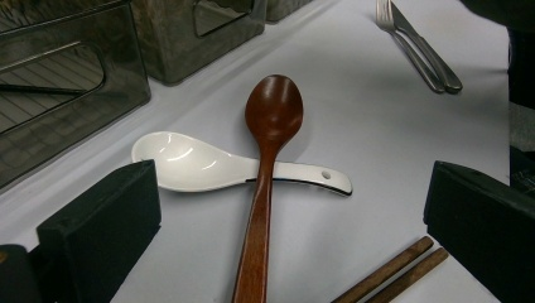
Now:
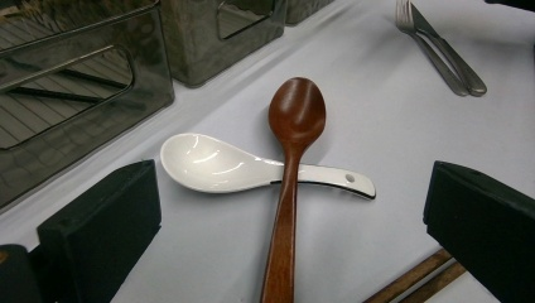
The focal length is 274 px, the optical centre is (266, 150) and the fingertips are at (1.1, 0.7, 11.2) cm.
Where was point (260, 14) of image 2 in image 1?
[240, 12]
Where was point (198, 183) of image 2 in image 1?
[171, 182]
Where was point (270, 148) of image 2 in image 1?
[246, 146]
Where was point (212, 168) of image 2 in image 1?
[186, 167]
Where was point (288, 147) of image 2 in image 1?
[264, 144]
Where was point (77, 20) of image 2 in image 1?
[48, 16]
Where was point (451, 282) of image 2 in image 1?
[423, 275]
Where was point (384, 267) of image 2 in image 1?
[358, 262]
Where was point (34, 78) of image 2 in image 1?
out of view
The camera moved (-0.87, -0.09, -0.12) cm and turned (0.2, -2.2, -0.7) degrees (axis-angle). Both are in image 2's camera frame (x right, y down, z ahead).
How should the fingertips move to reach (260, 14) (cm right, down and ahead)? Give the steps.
Match in image 1: (240, 12)
Lens distortion: small
With the camera's turn undone = (240, 12) rotated by (-0.2, 2.2, 0.7) degrees = (252, 13)
Parallax in x = 252 - 260 = -8 px, too small to triangulate
Depth by eye ≈ 28.3 cm
Right of the camera ≈ -0.6 cm
Down from the camera ≈ -14.2 cm
From the fingertips = (right, down, depth) - fingertips = (-0.6, -14.2, 28.3) - (1.1, 0.7, 11.2) = (-1.7, -14.9, 17.1) cm
Is that point where the fingertips would close? no
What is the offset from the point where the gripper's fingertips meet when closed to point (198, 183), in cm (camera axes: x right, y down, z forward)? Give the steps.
Match in image 1: (171, 182)
Lens distortion: small
With the camera's turn undone = (171, 182) rotated by (-0.2, 2.2, 0.7) degrees = (182, 181)
Parallax in x = 182 - 198 = -16 px
Pixels from centre = 182 - 266 = -84 px
Depth = (focal length × move right - pixels from centre × move ahead) / parallax = (274 × (-0.87) - (-84) × (-0.12)) / (-16) = (-238.38 - 10.08) / (-16) = -248.46 / (-16) = 15.5 cm
Right of the camera = (x - centre x) × depth / focal length = (198 - 266) × 15.5 / 274 = -3.8 cm
Down from the camera = (y - centre y) × depth / focal length = (183 - 150) × 15.5 / 274 = 1.9 cm
From the fingertips = (right, down, depth) - fingertips = (-3.8, 1.9, 15.5) - (1.1, 0.7, 11.2) = (-4.9, 1.2, 4.3) cm
Is that point where the fingertips would close? no
